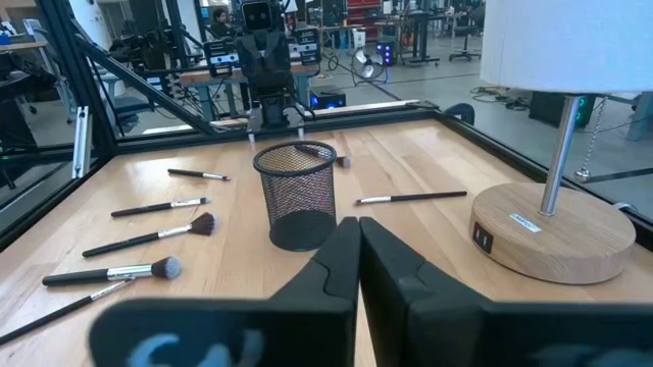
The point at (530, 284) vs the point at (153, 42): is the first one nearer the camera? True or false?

true

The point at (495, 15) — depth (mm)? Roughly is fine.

259

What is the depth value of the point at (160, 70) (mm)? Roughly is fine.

1925

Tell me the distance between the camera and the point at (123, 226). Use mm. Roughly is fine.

445

